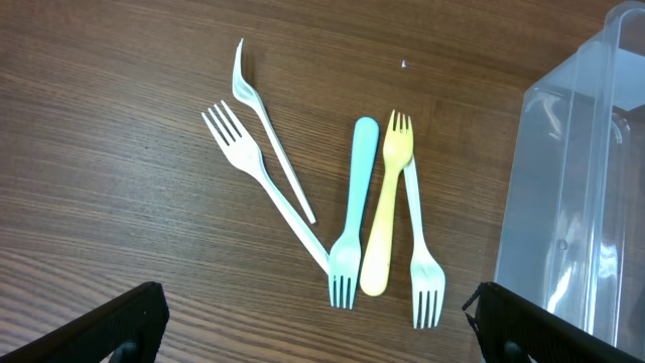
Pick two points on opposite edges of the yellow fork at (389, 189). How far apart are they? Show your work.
Physical size ≈ 15.9 cm
Endpoints: (369, 295), (404, 115)
Size in the image = √((404 − 369)² + (295 − 115)²) = 183 px
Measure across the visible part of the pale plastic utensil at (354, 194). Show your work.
Physical size ≈ 15.9 cm
Endpoints: (337, 307), (366, 117)
Size in the image = √((366 − 337)² + (307 − 117)²) = 192 px
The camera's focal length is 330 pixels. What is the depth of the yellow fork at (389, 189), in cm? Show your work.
Distance from the camera = focal length × physical size / size in the image = 330 × 15.9 / 183 = 28.7 cm
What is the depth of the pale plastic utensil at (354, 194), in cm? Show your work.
Distance from the camera = focal length × physical size / size in the image = 330 × 15.9 / 192 = 27.3 cm
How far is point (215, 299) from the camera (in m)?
0.247
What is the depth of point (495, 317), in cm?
8.5
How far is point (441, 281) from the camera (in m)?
0.264
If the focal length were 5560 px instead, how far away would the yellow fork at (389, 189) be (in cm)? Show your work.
Distance from the camera = focal length × physical size / size in the image = 5560 × 15.9 / 183 = 483.1 cm
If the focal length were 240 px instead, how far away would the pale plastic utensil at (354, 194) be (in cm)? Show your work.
Distance from the camera = focal length × physical size / size in the image = 240 × 15.9 / 192 = 19.9 cm
